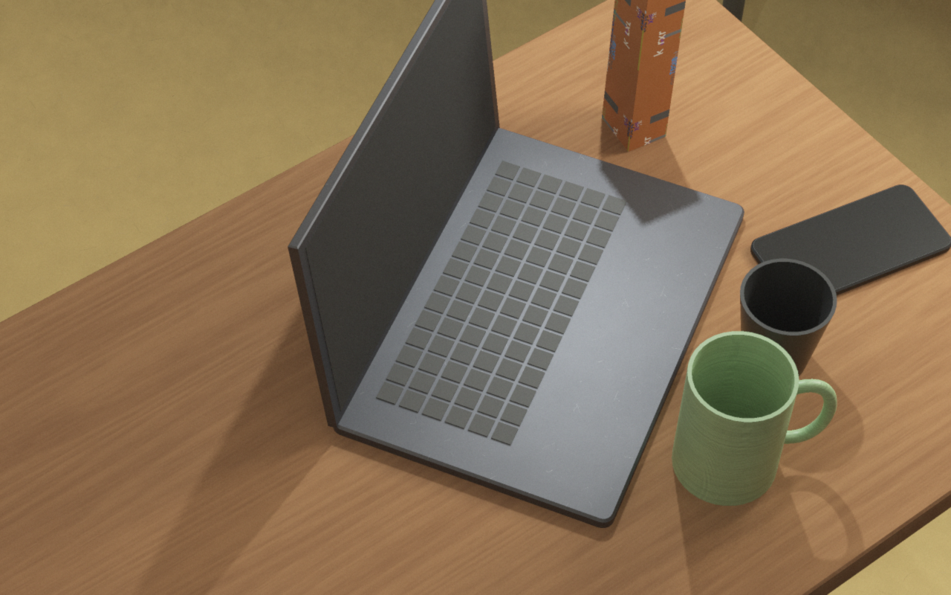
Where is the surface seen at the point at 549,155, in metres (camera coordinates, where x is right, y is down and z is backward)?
(0.062, -0.120, -1.789)

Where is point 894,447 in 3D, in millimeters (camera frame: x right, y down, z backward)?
(321, 115, -1632)

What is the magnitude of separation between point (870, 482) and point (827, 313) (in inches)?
5.21

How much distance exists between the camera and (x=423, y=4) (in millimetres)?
2876

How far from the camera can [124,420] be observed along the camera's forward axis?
1.63 metres

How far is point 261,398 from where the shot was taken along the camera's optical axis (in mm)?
1643

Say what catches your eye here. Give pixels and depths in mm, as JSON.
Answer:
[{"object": "phone", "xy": [860, 239], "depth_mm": 1747}, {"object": "mug", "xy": [744, 390], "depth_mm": 1606}]

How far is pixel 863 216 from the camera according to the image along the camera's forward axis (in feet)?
5.78

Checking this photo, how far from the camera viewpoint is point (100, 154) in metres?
2.69

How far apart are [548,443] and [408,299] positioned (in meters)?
0.17

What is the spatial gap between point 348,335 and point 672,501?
0.27 meters

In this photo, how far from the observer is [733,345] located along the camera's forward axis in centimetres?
156.5

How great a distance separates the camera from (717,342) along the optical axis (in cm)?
155.6

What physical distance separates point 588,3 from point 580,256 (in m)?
1.22

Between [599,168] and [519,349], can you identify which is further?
[599,168]

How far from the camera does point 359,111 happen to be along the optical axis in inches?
108.36

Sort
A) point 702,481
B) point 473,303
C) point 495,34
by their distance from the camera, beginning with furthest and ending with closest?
point 495,34 > point 473,303 > point 702,481

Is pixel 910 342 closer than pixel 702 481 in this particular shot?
No
